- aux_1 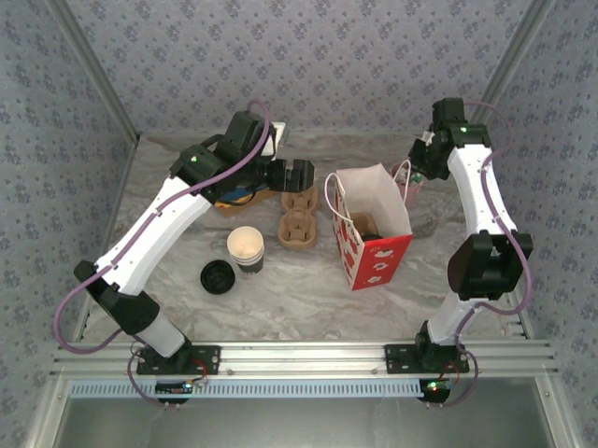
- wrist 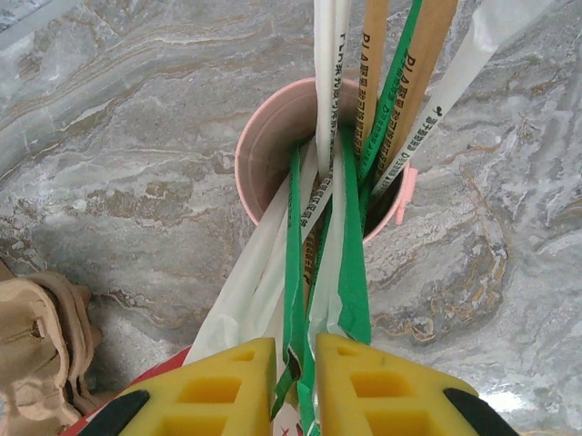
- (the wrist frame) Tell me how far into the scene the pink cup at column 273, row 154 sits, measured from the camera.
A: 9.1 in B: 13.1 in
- A
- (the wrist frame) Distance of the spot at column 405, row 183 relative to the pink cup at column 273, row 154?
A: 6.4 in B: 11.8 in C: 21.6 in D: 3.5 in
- D
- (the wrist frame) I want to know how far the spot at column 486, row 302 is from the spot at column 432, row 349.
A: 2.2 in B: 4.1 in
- A
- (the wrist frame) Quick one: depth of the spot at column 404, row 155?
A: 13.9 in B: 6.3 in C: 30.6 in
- B
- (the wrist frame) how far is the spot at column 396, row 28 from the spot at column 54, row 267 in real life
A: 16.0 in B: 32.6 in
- A
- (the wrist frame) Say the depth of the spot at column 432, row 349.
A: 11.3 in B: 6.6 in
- A
